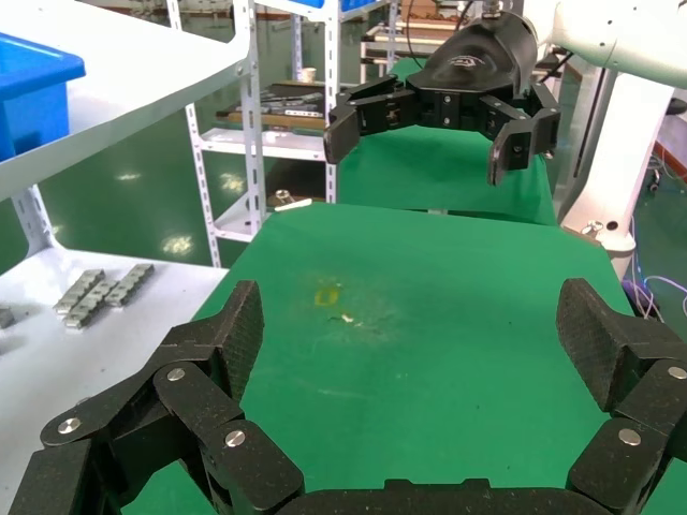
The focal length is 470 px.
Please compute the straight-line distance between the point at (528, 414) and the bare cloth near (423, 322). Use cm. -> 17.6 cm
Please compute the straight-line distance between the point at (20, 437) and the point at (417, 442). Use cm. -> 47.5 cm
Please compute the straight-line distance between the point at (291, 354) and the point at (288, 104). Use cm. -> 126.4 cm
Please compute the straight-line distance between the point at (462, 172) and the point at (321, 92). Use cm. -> 69.9 cm
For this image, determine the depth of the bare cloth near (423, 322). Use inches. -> 24.1 in
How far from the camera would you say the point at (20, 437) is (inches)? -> 22.8 in
